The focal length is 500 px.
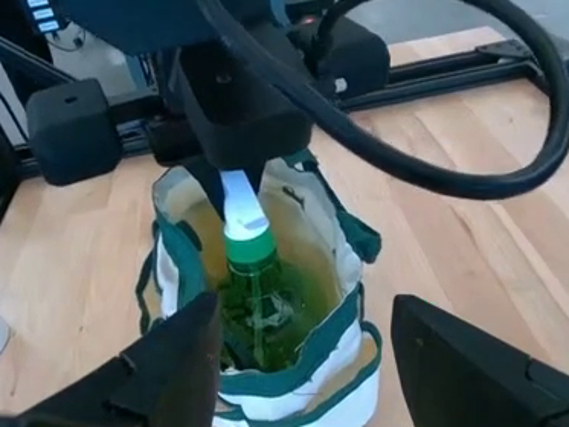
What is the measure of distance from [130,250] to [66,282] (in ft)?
0.236

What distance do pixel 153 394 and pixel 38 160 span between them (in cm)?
19.0

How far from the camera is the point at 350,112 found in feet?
2.221

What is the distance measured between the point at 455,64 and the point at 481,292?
403mm

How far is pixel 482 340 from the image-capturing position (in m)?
0.082

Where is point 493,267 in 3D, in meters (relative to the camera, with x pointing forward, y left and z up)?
(0.436, -0.182, -0.048)

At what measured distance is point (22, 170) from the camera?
0.667 m

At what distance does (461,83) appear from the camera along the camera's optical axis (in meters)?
0.677

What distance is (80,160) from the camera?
8.96 inches

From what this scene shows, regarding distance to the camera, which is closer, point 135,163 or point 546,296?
point 546,296

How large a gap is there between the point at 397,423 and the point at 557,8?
10.636 feet

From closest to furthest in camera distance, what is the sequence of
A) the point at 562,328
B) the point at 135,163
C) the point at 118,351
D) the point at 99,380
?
the point at 99,380
the point at 562,328
the point at 118,351
the point at 135,163

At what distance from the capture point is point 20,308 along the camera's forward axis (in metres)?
0.478

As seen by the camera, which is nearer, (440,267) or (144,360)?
(144,360)

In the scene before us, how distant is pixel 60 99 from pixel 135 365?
204 mm

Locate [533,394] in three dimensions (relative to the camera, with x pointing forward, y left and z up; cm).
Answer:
(6.5, -3.3, -2.4)

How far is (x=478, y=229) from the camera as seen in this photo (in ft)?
1.558

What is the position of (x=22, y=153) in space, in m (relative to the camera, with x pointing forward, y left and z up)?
(0.682, 0.370, 0.085)

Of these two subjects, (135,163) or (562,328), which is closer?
(562,328)

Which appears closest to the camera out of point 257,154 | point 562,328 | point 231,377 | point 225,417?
point 257,154

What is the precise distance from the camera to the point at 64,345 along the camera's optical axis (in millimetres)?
434

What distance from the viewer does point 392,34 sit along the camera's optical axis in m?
2.882

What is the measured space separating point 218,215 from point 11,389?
0.258 metres
